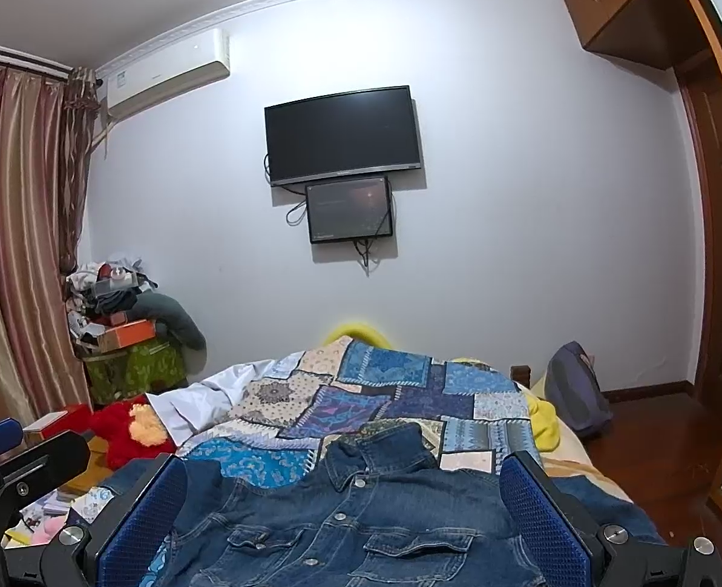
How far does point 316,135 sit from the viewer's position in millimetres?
1737

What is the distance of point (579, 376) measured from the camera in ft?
5.144

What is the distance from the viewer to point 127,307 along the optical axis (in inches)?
64.47

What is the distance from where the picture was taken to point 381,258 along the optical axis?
6.071 ft

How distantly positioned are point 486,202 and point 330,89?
38.96 inches

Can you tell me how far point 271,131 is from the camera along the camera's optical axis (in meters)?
1.759

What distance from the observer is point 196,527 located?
0.470 meters

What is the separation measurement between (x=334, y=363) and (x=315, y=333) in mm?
854

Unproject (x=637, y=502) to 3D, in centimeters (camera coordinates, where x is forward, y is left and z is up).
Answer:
(95.1, -107.5, -73.3)

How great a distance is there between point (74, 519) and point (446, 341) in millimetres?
1735

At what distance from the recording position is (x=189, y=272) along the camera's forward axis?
1.968 m

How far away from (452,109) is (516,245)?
0.758m

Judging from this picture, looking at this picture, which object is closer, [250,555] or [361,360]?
[250,555]

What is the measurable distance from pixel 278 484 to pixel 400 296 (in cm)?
131.5

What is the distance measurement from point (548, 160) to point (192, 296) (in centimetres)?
207.7

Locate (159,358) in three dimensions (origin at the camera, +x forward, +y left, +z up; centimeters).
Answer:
(176.0, 107.5, -31.9)

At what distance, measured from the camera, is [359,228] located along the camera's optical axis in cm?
176.9

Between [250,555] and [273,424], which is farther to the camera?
[273,424]

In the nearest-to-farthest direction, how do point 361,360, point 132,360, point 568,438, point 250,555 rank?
1. point 250,555
2. point 568,438
3. point 361,360
4. point 132,360

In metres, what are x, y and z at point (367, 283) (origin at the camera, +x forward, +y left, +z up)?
(1.873, -0.033, 0.049)

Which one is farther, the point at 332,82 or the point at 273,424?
the point at 332,82

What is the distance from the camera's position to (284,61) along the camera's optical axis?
5.791 feet

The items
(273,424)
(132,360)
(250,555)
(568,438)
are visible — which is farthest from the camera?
(132,360)
